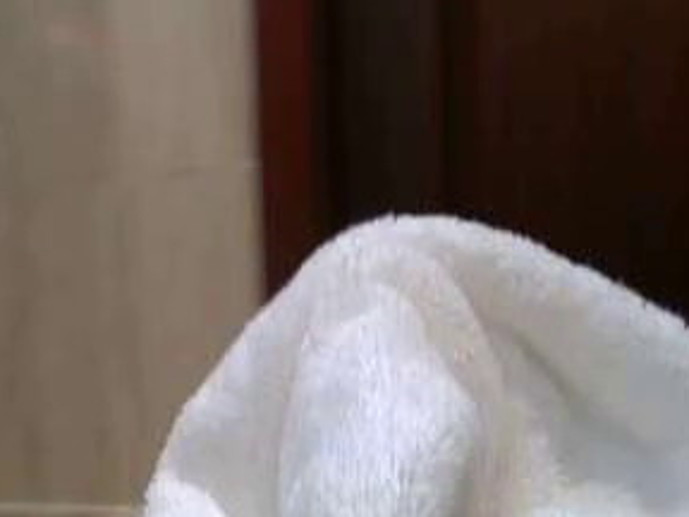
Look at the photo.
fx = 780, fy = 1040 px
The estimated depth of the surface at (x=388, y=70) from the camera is 0.925 metres.
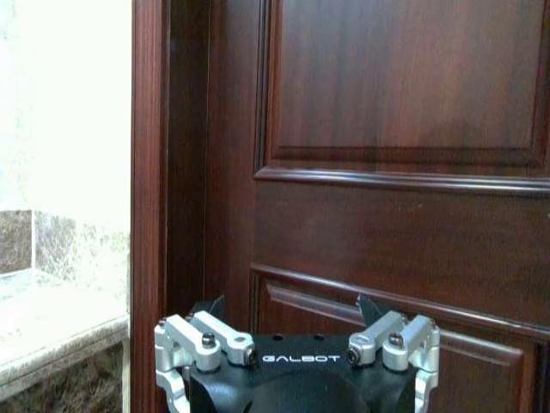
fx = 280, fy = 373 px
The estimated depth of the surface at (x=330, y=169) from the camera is 0.443 metres.
